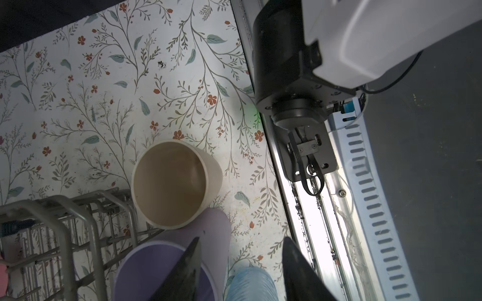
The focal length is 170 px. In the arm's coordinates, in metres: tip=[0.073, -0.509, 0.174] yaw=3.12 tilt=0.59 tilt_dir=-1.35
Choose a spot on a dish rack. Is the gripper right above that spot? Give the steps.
Dish rack: at (64, 255)
Spot straight below the gripper: (256, 199)
Gap right in the image ≈ -0.116 m
Gap up in the image ≈ -0.012 m
Image right, in the arm's axes = (cos(yaw), sin(yaw)) = (cos(3.12), sin(3.12)) = (-1.000, 0.022)
Image up, in the arm's axes = (-sin(yaw), cos(yaw)) = (-0.022, -1.000)
Move = gap right × image right + gap up × image up = -0.116 × (-1.000, 0.022) + (-0.012) × (-0.022, -1.000) = (0.116, 0.009) m
New position = tip + move = (0.073, -0.509) + (0.116, 0.009) = (0.189, -0.500) m
Length of the move = √(0.116² + 0.009²) = 0.116 m
Lined up (within 0.02 m)? 0.116 ≥ 0.02, so no
